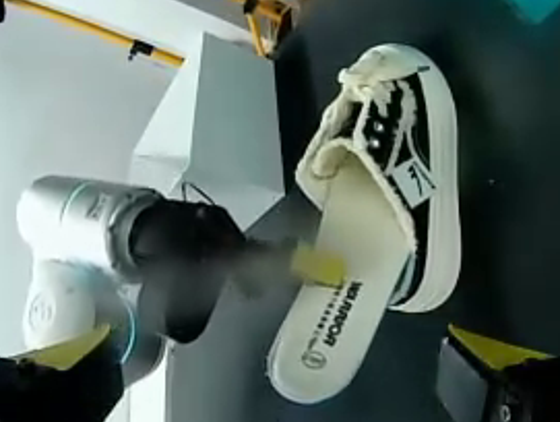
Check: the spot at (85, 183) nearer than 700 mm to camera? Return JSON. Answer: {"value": true}
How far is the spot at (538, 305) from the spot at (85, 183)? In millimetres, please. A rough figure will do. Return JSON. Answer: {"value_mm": 438}
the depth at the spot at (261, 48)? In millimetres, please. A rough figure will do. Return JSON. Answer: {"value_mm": 2328}
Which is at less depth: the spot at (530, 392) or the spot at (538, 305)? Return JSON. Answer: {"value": "spot at (530, 392)"}
